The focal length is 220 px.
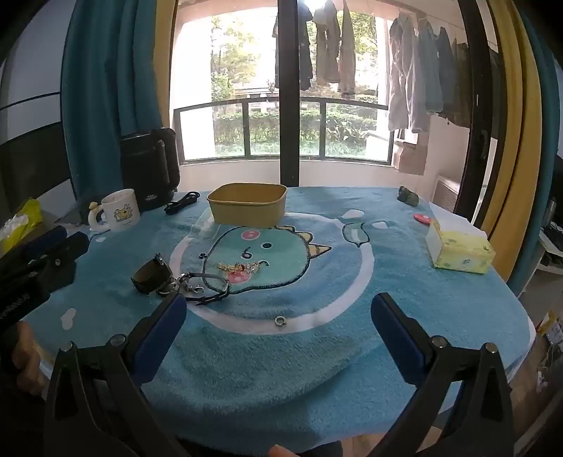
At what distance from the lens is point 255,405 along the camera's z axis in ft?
0.463

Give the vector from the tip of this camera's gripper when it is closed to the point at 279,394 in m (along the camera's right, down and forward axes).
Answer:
(-0.001, 0.105, 0.023)

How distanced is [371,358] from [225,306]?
18.0cm

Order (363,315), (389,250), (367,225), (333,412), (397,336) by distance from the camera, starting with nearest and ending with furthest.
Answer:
(397,336) < (333,412) < (363,315) < (389,250) < (367,225)

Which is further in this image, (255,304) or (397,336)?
(255,304)

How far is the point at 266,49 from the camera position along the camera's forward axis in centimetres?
147.2

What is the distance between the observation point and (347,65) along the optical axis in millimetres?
874

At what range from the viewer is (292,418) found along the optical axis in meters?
0.131

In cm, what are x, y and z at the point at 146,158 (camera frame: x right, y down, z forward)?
(-34.4, -19.4, 46.0)

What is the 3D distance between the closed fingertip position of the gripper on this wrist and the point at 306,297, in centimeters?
14.5

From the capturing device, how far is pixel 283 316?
0.784 ft

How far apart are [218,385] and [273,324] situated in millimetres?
95

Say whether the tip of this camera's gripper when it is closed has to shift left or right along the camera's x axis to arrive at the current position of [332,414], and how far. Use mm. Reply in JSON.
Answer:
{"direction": "right", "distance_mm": 44}

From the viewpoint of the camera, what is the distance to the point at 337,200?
52.2cm

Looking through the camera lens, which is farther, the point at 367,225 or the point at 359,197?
the point at 359,197

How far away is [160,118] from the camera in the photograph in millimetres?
506

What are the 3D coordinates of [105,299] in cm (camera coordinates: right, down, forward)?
(-26.9, 10.3, 24.1)

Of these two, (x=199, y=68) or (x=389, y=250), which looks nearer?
(x=389, y=250)

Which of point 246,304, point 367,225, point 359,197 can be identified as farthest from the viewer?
point 359,197

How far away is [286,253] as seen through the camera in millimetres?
349

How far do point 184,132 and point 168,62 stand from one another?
168.5 cm

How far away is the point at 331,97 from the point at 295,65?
1.461 m

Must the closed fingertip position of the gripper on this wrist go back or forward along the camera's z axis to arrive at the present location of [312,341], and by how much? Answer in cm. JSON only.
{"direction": "forward", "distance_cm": 7.7}

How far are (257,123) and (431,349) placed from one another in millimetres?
2140

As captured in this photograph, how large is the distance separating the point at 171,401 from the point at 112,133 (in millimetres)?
766

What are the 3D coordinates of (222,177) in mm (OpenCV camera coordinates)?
(-566, -555, 2071)

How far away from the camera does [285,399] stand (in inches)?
5.79
